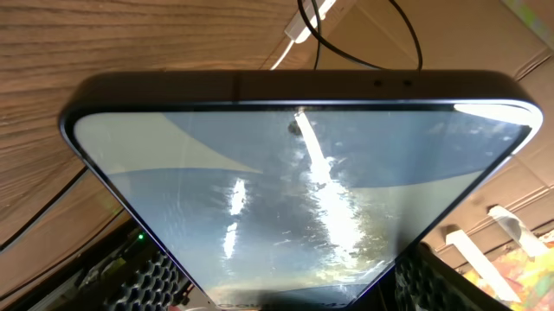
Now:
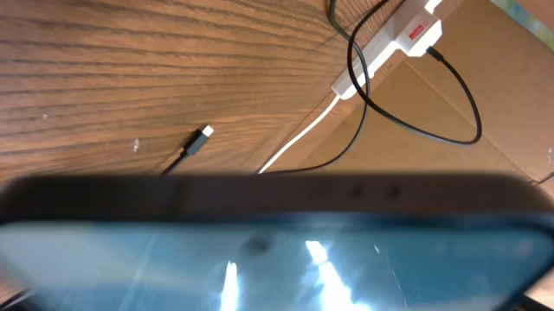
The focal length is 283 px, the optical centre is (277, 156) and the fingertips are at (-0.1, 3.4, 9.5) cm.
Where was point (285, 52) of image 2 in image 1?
out of view
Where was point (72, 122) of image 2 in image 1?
[21, 64]
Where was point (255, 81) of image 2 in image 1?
[208, 23]
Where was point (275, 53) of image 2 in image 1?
out of view
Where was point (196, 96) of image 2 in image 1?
[150, 38]
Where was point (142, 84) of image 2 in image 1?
[90, 22]
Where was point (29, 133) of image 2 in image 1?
out of view
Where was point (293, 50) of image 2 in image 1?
out of view
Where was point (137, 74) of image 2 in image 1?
[83, 10]
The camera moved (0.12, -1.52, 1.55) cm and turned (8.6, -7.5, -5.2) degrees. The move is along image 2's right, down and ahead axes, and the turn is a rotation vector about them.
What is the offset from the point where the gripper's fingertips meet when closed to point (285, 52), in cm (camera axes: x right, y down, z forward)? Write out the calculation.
In image 1: out of view, so can't triangulate
Depth by eye ~ 22.8 cm
Right of the camera = (x - centre x) * depth / focal length = (285 - 277) * 22.8 / 283 = 0.6 cm
Down from the camera = (y - centre y) * depth / focal length = (52 - 156) * 22.8 / 283 = -8.4 cm
From the fingertips = (right, down, depth) - fingertips = (0.6, -8.4, 22.8) - (-0.1, 3.4, 9.5) = (0.7, -11.8, 13.3) cm
Between the fingers? no
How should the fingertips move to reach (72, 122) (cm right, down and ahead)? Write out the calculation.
In image 1: (21, 64)
Lens distortion: small
Without the rotation = (21, 64) rotated by (-8.6, 7.5, 5.2) degrees = (96, 97)
Parallax in y = 97 - 122 = -25 px
Pixels from centre = 97 - 156 = -59 px
Depth = (focal length * move down - pixels from centre * move ahead) / parallax = (283 * (-1.52) - (-59) * 1.55) / (-25) = (-430.16 - (-91.45)) / (-25) = -338.71 / (-25) = 13.5 cm
Right of the camera ~ -10.0 cm
Down from the camera ~ -1.6 cm
From the fingertips = (right, down, depth) - fingertips = (-10.0, -1.6, 13.5) - (-0.1, 3.4, 9.5) = (-9.9, -5.0, 4.0) cm
Between the fingers? no
